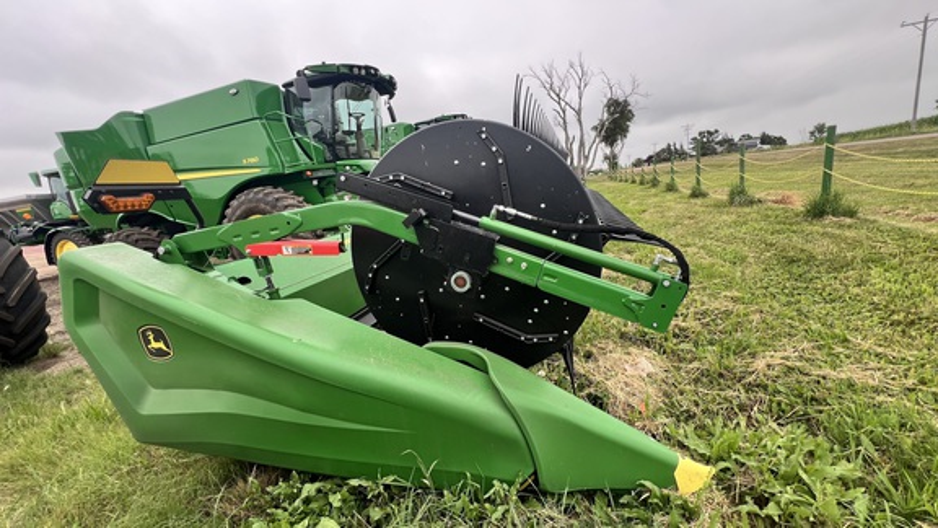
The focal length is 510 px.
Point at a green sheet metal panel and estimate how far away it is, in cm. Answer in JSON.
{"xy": [279, 378], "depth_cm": 228.9}
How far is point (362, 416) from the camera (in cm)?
228.3
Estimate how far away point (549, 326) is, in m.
2.823
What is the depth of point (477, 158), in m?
2.800
